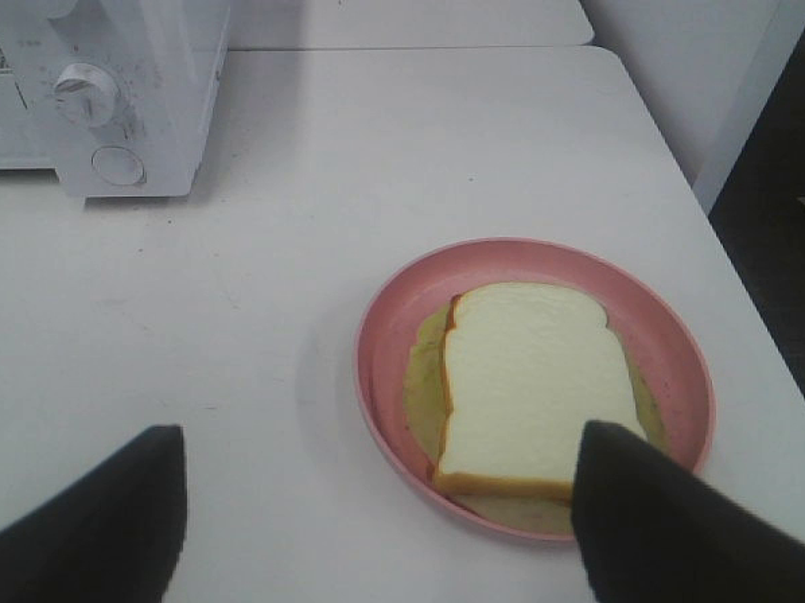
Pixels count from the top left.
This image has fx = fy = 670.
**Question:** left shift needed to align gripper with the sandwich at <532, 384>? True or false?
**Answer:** false

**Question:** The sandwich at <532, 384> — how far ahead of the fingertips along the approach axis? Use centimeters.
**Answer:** About 21.9 centimeters, forward only.

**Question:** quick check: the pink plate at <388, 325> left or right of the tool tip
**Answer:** Looks like right.

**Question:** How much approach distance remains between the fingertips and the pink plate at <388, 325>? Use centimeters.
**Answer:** Something like 29.6 centimeters.

